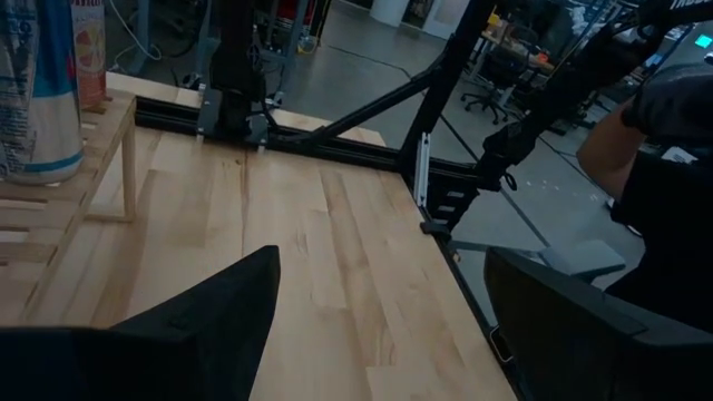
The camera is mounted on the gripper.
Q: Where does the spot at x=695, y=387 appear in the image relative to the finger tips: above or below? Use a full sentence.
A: The spot at x=695, y=387 appears below the finger tips in the image.
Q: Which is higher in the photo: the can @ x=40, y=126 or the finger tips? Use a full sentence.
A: The can @ x=40, y=126 is higher in the photo.
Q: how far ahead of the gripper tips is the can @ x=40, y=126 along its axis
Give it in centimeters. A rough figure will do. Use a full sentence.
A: The gripper's remaining advance to be level with the can @ x=40, y=126 is 13 cm.
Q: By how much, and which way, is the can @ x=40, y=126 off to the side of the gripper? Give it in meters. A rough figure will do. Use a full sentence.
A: Measured sideways from the fingers, the position of the can @ x=40, y=126 is 0.21 m left.
